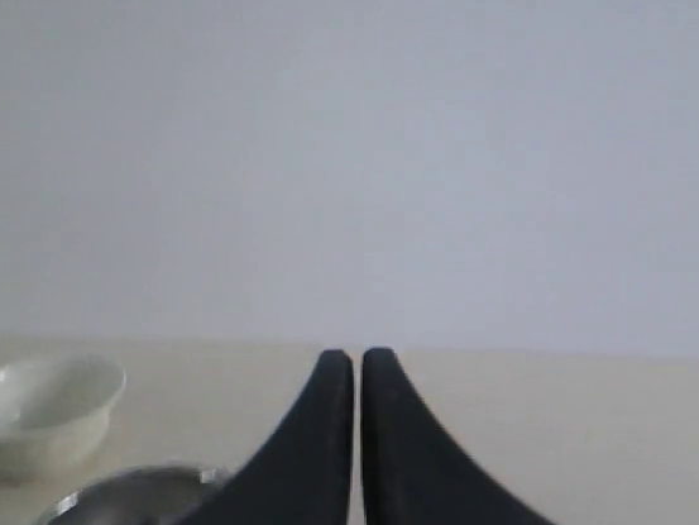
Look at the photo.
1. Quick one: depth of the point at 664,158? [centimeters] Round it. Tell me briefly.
The point at 664,158 is at a depth of 64cm.
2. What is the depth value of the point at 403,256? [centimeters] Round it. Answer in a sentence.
Relative to the camera, the point at 403,256 sits at a depth of 68cm.
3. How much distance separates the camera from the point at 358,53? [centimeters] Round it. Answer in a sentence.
The estimated depth of the point at 358,53 from the camera is 61cm.
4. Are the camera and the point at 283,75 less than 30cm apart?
no
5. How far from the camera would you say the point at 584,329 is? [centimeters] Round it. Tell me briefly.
The scene depth at the point at 584,329 is 71cm.
